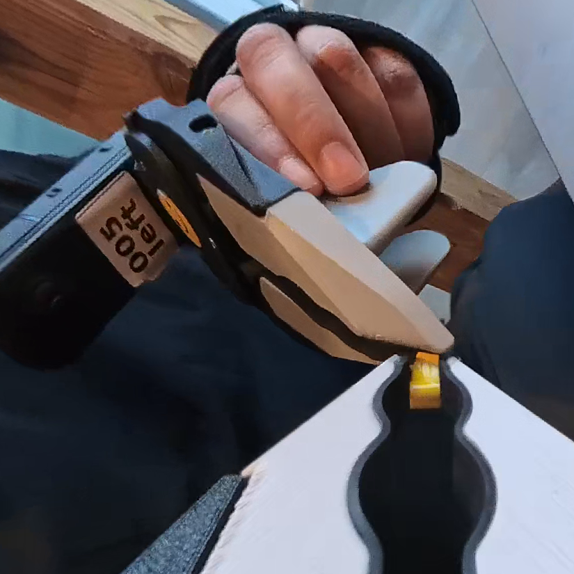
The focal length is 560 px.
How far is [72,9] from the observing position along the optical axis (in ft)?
3.063

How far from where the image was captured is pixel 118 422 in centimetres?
31.0

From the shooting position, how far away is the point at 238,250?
0.760ft

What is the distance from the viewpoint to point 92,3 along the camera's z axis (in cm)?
94.4
